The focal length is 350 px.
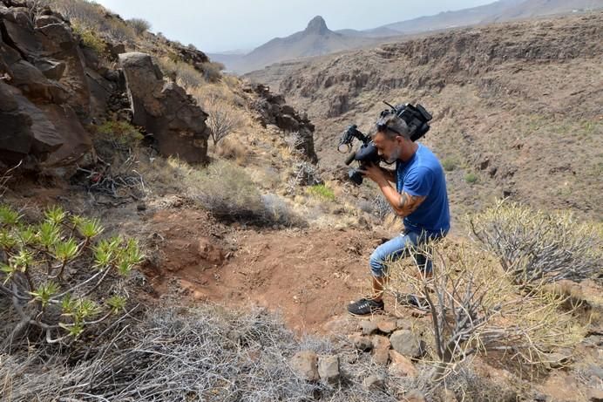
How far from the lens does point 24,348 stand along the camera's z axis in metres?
1.85

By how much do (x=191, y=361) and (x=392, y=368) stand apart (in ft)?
4.42

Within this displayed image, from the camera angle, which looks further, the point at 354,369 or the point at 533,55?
the point at 533,55

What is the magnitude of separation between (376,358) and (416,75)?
4154cm

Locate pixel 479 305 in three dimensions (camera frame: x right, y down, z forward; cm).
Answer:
(112, 66, 217)

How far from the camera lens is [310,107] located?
1686 inches

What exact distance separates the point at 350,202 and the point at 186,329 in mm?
6741

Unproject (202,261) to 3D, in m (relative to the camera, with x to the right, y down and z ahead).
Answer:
(-1.05, 0.64, 3.66)

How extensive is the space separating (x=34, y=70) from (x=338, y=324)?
13.0 ft

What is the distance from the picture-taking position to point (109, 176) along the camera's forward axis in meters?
4.54

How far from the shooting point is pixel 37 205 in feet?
10.5

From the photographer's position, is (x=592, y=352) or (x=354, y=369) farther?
(x=592, y=352)

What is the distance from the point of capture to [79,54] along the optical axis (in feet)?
15.4

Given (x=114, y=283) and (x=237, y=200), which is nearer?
(x=114, y=283)

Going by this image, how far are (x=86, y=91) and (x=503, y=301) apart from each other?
532 centimetres

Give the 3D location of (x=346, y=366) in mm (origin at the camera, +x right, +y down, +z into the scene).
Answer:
(299, 1103, 2305)

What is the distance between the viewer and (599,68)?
2684cm

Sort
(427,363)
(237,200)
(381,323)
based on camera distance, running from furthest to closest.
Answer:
(237,200), (381,323), (427,363)

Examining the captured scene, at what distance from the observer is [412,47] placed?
1666 inches

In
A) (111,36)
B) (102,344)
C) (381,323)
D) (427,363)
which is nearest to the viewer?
(102,344)

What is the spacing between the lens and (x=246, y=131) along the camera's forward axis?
10.9m

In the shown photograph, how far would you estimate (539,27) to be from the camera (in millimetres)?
33469

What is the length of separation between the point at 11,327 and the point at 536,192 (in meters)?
24.3
